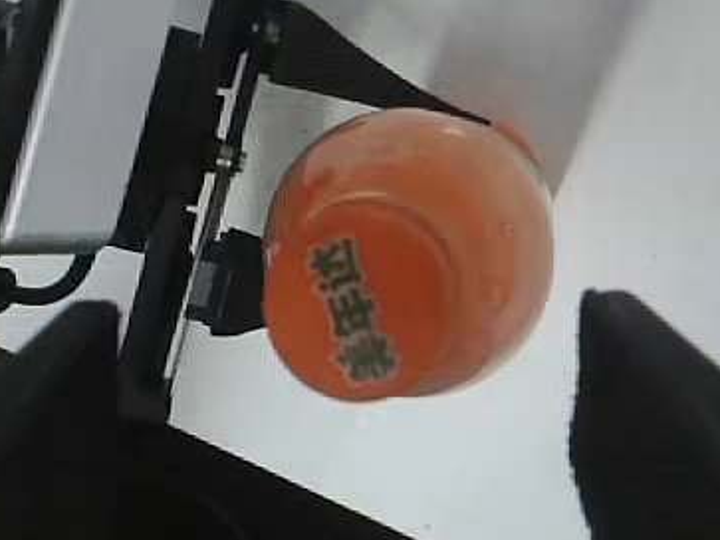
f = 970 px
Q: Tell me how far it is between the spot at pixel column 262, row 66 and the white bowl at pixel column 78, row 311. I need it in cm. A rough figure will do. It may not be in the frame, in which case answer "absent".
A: absent
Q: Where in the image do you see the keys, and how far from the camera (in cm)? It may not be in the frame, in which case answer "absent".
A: absent
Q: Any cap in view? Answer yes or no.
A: Yes.
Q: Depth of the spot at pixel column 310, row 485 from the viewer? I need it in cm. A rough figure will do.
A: 42cm.
